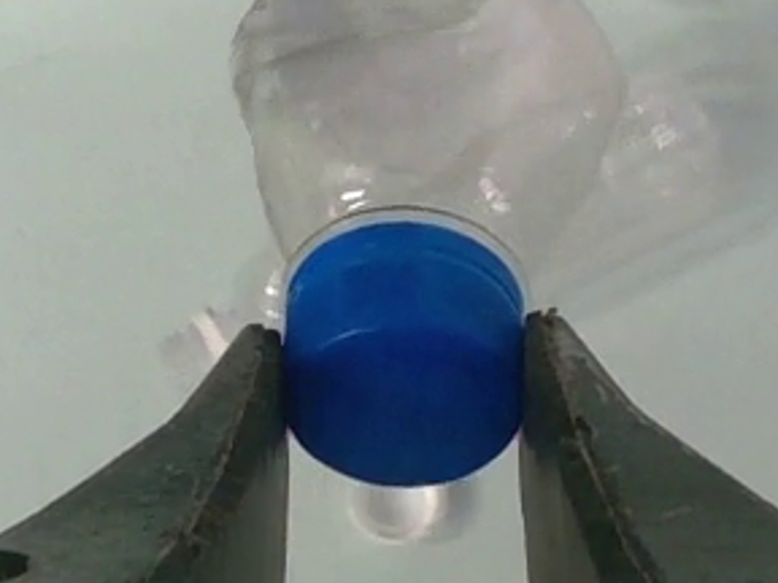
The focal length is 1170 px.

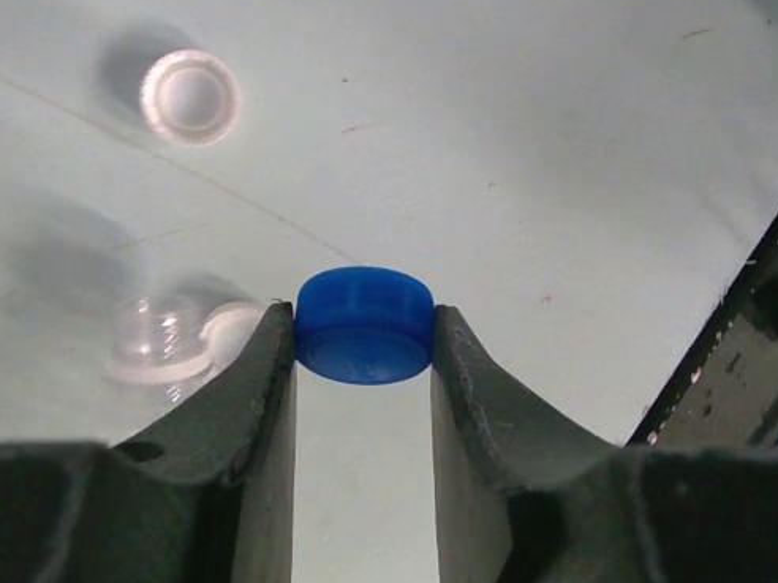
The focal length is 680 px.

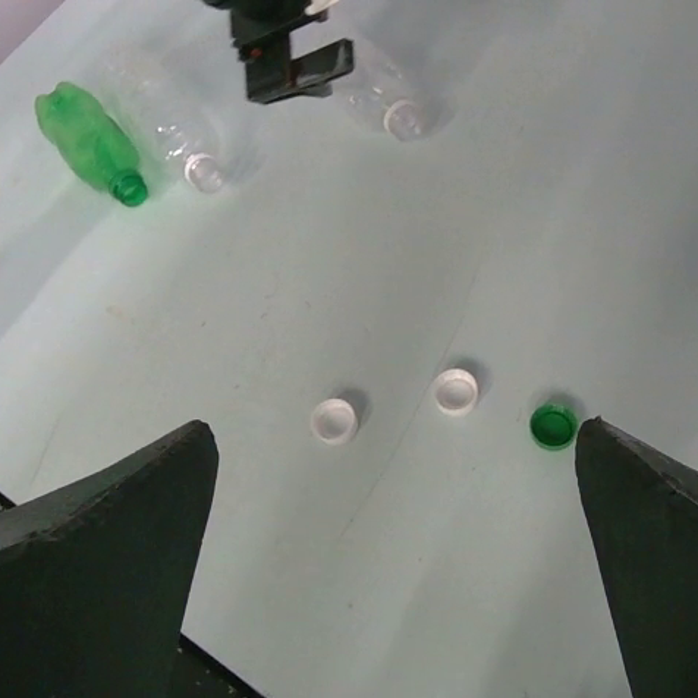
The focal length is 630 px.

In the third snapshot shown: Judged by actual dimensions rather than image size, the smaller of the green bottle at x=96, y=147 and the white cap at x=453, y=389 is the white cap.
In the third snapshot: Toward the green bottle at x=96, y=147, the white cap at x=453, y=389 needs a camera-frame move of 310 mm to the left, 210 mm up and 127 mm forward.
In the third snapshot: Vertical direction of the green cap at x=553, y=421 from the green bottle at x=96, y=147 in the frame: down
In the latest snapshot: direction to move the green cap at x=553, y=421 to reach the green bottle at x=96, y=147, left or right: left
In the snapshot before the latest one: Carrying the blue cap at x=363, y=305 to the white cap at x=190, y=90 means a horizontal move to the left in the frame.
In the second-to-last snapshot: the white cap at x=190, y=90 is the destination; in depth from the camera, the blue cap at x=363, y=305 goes farther
